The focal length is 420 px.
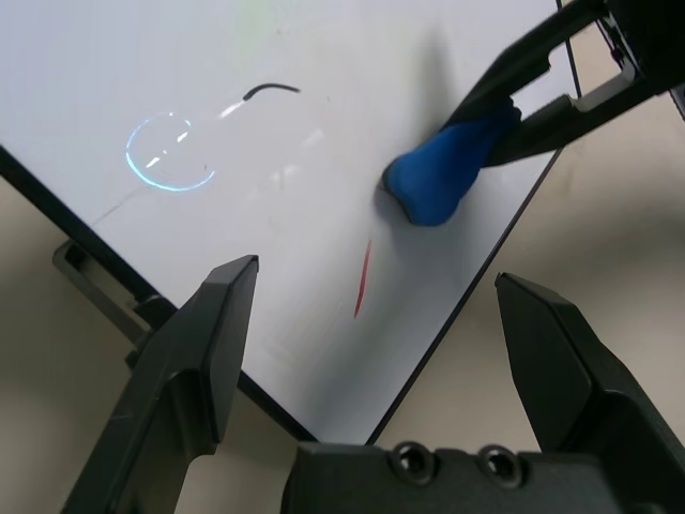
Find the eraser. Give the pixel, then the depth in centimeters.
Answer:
(441, 180), 19.6 centimeters

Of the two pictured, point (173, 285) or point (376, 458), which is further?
point (173, 285)

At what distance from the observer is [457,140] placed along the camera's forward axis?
7.81 inches

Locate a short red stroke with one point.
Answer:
(363,282)

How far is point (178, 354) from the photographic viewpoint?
0.077 metres

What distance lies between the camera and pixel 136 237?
12.0cm

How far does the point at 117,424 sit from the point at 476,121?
0.624ft

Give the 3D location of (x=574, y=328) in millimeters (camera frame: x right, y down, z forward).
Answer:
(49, 15, 90)

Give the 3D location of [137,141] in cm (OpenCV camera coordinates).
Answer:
(-5.8, -3.3, 12.0)

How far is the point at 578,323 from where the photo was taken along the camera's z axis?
3.59 inches

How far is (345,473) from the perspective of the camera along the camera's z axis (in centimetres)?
5.7

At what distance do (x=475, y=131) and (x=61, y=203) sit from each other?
17.0cm

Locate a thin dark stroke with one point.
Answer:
(269,86)

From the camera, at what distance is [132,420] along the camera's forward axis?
0.065 meters

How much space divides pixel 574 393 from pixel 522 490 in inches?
1.33

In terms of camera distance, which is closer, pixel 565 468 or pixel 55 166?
pixel 565 468

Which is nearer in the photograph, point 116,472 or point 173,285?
point 116,472

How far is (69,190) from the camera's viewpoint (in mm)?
109

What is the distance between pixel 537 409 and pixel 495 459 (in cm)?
4.3

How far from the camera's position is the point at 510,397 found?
0.204m
